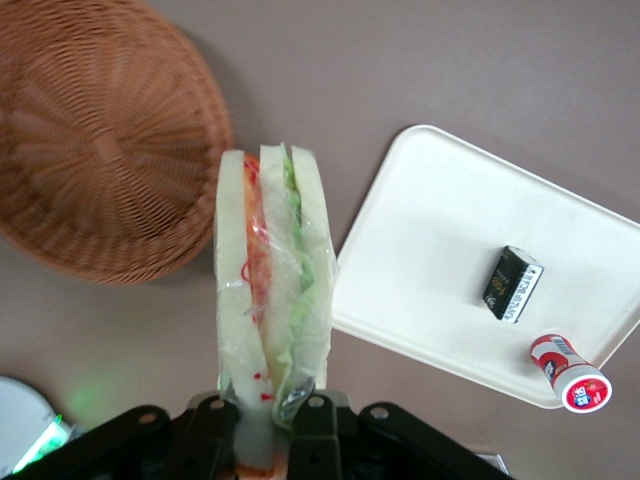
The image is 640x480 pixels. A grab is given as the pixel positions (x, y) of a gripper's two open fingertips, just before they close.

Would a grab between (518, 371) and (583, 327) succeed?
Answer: No

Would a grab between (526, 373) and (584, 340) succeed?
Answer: No

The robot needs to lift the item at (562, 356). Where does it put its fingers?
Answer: [[543, 393], [600, 359]]

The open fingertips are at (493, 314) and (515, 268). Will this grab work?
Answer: No

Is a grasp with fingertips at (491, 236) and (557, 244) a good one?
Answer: No

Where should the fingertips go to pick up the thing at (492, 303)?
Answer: [[480, 272], [538, 289]]

